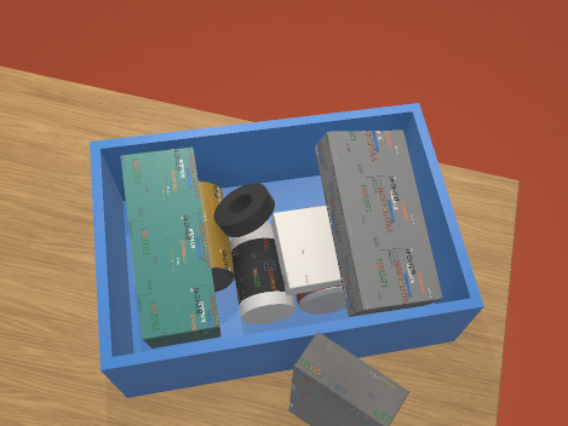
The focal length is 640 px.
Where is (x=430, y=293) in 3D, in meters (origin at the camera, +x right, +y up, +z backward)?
(0.152, -0.083, -0.651)

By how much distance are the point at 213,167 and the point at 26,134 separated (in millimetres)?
272

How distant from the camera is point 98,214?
26.68 inches

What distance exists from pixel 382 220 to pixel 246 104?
1.374 meters

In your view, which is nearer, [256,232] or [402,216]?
[402,216]

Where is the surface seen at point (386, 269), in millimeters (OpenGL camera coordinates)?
(105, -57, -644)

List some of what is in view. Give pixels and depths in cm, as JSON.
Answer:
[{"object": "box", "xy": [170, 248], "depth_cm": 63.4}, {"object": "bottle", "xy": [259, 278], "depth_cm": 70.4}]

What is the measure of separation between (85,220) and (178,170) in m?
0.210

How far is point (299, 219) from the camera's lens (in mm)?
692

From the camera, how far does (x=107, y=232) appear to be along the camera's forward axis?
2.228 ft

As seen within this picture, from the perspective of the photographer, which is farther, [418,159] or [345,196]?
[418,159]

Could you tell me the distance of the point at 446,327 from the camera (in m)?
0.678

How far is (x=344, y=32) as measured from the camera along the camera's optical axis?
2124 millimetres

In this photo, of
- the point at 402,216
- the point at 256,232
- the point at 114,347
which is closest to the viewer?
the point at 114,347

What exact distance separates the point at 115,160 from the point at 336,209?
10.33 inches

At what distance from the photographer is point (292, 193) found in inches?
32.65

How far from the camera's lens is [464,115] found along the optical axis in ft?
6.469

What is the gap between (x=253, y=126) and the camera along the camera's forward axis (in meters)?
0.735
